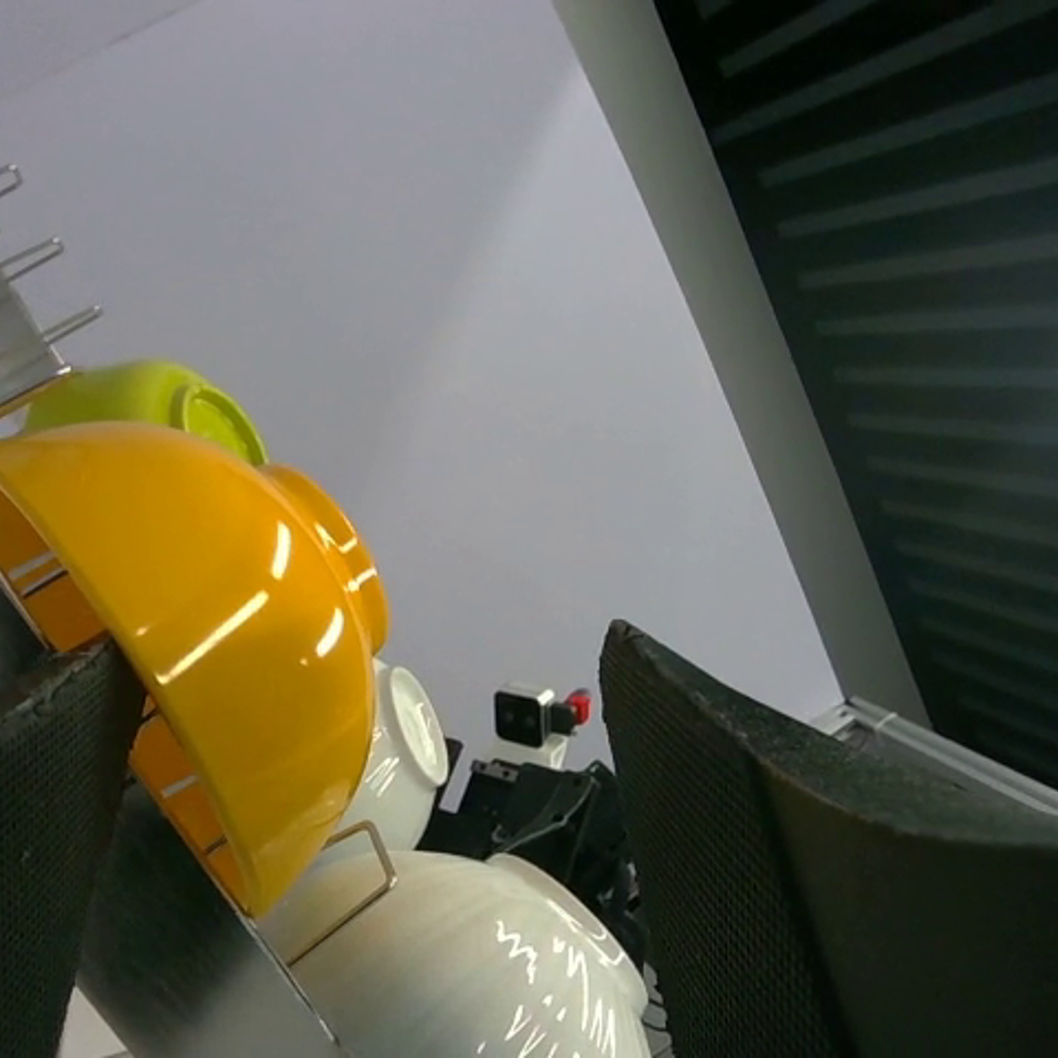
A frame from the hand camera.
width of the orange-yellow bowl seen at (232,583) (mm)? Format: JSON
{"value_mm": 91}
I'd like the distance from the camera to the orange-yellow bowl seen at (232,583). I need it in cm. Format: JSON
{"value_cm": 15.5}
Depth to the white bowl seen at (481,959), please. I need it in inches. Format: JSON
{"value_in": 7.1}
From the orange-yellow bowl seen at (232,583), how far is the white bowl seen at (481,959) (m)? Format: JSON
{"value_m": 0.097}
